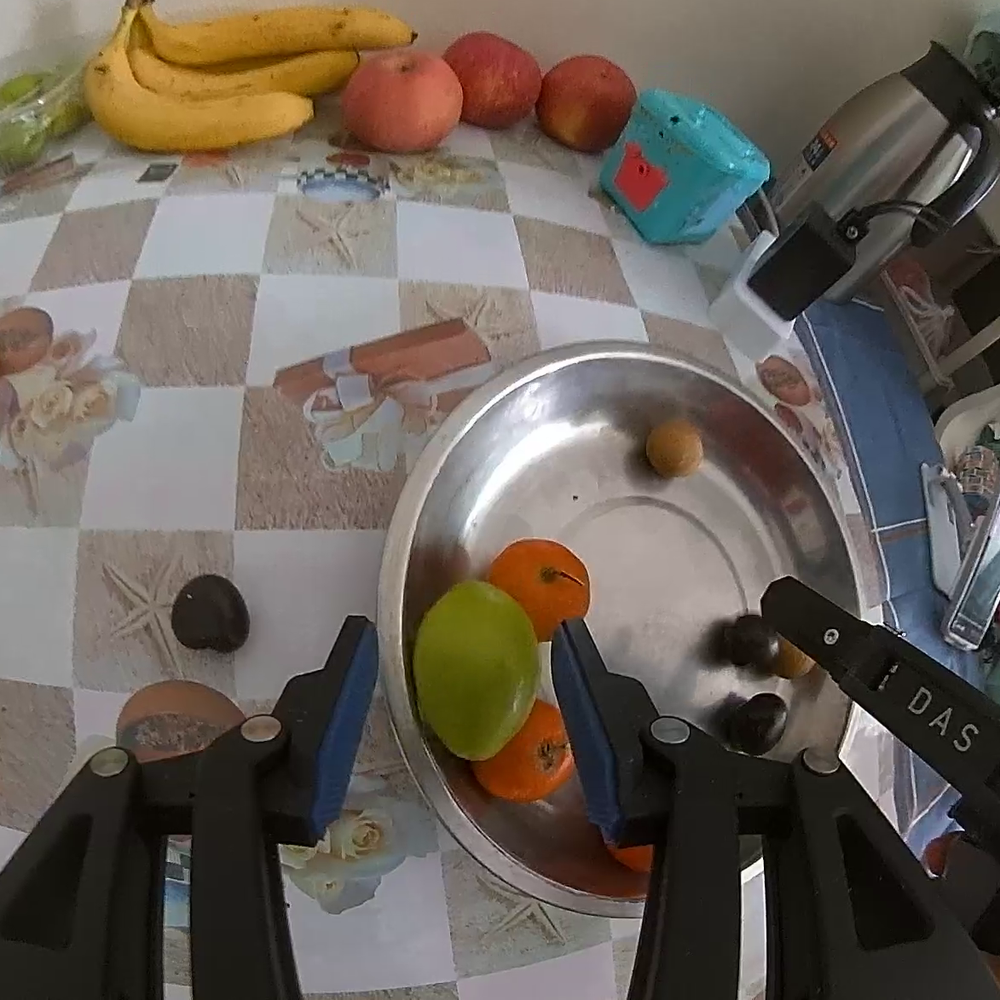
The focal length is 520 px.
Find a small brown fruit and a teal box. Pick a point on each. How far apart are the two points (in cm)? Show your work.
Small brown fruit: at (674, 443), depth ≈ 21.7 cm
Teal box: at (679, 170), depth ≈ 24.6 cm
Offset in the image plane ≈ 17.1 cm
Depth offset = 24.6 − 21.7 = 2.9 cm
Total distance = √(offset in the image plane² + depth offset²) = √(17.1² + 2.9²) = 17.3 cm
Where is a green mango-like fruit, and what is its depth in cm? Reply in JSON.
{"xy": [476, 663], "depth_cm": 13.8}
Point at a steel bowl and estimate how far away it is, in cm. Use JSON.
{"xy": [542, 455], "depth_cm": 21.7}
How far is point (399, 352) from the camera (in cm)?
22.1
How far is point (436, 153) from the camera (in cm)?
28.1
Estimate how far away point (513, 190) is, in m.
0.281
